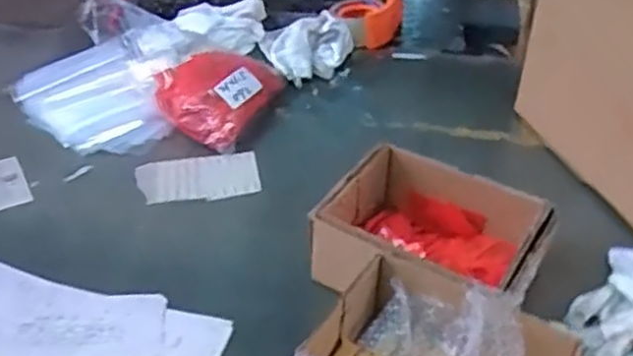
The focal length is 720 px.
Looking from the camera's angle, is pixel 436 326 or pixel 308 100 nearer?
pixel 436 326

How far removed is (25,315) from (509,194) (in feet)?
1.698

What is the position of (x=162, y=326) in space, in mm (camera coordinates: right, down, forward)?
(-153, 148, 704)

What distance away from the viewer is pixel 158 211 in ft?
2.801

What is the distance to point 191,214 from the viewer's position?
847mm

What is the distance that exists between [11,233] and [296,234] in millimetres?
344

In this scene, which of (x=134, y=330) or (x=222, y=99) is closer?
(x=134, y=330)

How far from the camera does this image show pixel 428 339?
0.660 m

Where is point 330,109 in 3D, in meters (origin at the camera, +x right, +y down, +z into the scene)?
(0.019, -0.095, 1.002)

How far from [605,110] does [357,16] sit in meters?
0.407

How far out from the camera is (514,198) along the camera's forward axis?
0.757m

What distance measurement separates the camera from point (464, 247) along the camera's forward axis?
2.469 ft

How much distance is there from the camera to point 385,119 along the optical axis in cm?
98.1

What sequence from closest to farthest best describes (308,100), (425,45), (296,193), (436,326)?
(436,326)
(296,193)
(308,100)
(425,45)

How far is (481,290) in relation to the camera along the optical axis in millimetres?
623

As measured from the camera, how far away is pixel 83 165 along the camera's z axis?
90.9 centimetres

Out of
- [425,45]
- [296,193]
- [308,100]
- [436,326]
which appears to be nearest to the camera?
[436,326]

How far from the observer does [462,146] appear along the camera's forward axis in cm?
97.3

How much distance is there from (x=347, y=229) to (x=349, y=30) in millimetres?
470

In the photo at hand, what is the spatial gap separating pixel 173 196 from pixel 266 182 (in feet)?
0.390

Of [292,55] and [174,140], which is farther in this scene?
[292,55]

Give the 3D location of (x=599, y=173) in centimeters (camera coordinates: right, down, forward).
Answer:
(33.4, -0.5, 88.4)

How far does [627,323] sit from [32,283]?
606 mm
